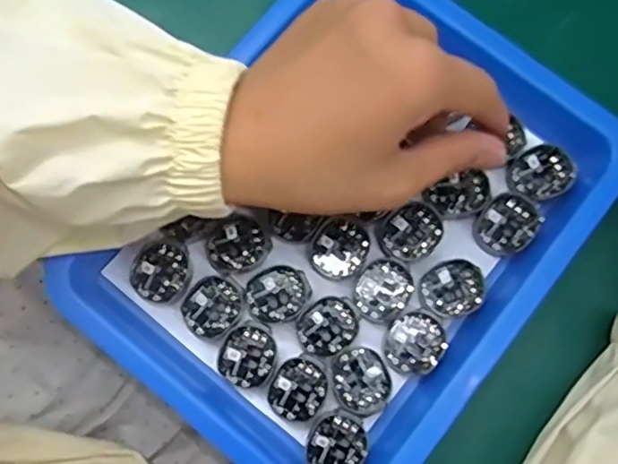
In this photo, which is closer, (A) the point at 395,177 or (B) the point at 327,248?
(A) the point at 395,177

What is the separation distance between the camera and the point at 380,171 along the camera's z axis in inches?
8.77

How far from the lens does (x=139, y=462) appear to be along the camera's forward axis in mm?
393

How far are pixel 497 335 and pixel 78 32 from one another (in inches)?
8.11

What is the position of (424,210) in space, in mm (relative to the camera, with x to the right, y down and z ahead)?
(53, -10, 289)

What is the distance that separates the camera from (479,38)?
299 millimetres

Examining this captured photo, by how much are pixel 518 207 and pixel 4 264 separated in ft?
0.737

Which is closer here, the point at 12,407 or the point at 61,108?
the point at 61,108

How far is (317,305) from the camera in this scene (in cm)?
28.1

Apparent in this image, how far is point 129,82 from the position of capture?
220 mm

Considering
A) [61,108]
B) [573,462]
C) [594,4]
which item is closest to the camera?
[61,108]

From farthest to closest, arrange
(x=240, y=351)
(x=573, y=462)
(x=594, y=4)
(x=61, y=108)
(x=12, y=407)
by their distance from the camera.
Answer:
(x=12, y=407) → (x=594, y=4) → (x=240, y=351) → (x=573, y=462) → (x=61, y=108)

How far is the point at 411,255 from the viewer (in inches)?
11.23

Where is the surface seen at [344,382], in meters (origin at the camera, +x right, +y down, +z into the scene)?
(0.016, 0.066, 0.275)

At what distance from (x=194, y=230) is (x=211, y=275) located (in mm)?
22

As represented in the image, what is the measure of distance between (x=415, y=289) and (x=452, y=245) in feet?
0.089

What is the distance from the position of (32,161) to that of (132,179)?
32 millimetres

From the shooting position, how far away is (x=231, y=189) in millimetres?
229

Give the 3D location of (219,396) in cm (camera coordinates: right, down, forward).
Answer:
(-4.1, 7.5, 28.5)

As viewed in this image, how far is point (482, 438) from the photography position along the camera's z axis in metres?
0.288

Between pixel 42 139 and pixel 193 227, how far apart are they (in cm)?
9.2

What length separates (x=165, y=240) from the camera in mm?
286

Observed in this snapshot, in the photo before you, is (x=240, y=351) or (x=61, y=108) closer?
(x=61, y=108)
